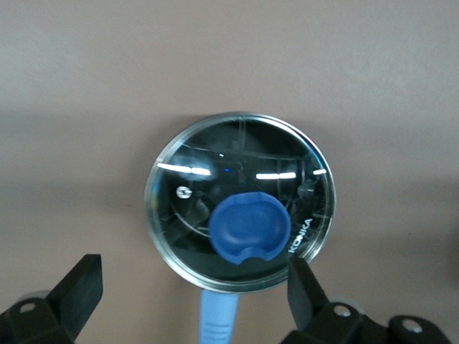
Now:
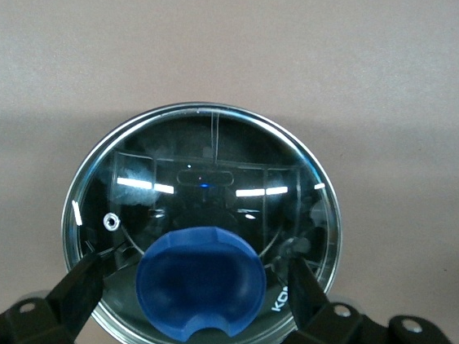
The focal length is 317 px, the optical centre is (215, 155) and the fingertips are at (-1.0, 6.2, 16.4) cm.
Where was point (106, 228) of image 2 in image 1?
[178, 197]
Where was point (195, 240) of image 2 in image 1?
[248, 200]
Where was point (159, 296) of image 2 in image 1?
[224, 235]
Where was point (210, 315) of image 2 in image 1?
[255, 248]
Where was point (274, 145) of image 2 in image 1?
[286, 141]
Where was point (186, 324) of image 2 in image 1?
[240, 253]
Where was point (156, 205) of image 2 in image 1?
[213, 182]
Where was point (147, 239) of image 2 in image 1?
[209, 203]
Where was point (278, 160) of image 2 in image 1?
[287, 152]
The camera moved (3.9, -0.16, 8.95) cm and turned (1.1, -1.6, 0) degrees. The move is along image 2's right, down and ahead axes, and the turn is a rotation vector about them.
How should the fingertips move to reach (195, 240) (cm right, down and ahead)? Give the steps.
Match in image 1: (248, 200)
Lens distortion: small
Without the rotation = (248, 200) rotated by (-1.1, 1.6, 0) degrees = (257, 206)
Shift in x = 257 − 195 = 62 px
Pixels from centre = 257 − 215 = 42 px
Depth = (focal length × move right − pixels from centre × move ahead) / shift = (317 × 3.9 − 42 × 8.95) / 62 = (1236.3 − 375.9) / 62 = 860.4 / 62 = 13.9 cm
Right of the camera = (x − centre x) × depth / focal length = (195 − 215) × 13.9 / 317 = -0.9 cm
Down from the camera = (y − centre y) × depth / focal length = (240 − 155) × 13.9 / 317 = 3.7 cm
From the fingertips = (right, down, depth) − fingertips = (-0.9, 3.7, 13.9) − (-1.0, 6.2, 16.4) = (0.1, -2.5, -2.5) cm
Would closing now pinch that exact spot? no
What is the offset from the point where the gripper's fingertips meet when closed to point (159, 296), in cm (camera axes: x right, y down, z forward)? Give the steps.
Match in image 1: (224, 235)
Lens distortion: small
Without the rotation = (224, 235) rotated by (-1.1, 1.6, 0) degrees = (233, 242)
Shift in x = 233 − 159 = 74 px
Pixels from centre = 233 − 215 = 18 px
Depth = (focal length × move right − pixels from centre × move ahead) / shift = (317 × 3.9 − 18 × 8.95) / 74 = (1236.3 − 161.1) / 74 = 1075.2 / 74 = 14.5 cm
Right of the camera = (x − centre x) × depth / focal length = (159 − 215) × 14.5 / 317 = -2.6 cm
Down from the camera = (y − centre y) × depth / focal length = (296 − 155) × 14.5 / 317 = 6.4 cm
From the fingertips = (right, down, depth) − fingertips = (-2.6, 6.4, 14.5) − (-1.0, 6.2, 16.4) = (-1.6, 0.2, -1.9) cm
Would closing now pinch that exact spot? yes
